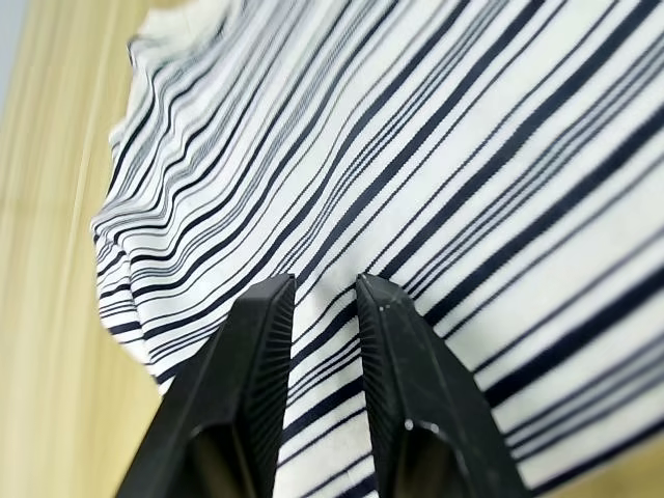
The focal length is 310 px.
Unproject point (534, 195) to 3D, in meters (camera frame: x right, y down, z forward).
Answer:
(0.049, -0.017, 0.077)

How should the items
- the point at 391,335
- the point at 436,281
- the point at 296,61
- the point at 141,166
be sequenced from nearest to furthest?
the point at 391,335, the point at 436,281, the point at 296,61, the point at 141,166

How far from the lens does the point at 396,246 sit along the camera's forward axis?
0.100 m

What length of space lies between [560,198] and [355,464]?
94mm

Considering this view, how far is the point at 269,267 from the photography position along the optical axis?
0.146 meters

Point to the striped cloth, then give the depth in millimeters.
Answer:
(415, 156), 99 millimeters

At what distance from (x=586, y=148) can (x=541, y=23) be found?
3.6 centimetres

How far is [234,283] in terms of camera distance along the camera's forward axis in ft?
0.527

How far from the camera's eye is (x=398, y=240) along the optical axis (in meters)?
0.099

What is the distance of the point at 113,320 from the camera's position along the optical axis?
0.210m

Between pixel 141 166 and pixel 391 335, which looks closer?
pixel 391 335

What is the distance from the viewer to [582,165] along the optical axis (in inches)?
2.83

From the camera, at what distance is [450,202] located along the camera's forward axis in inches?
3.53

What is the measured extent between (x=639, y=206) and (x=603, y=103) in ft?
0.083

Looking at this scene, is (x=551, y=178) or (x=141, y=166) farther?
(x=141, y=166)

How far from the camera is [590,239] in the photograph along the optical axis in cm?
7.0

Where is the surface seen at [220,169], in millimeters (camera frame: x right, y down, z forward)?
(-63, -53, 173)

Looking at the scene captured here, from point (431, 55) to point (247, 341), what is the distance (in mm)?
101
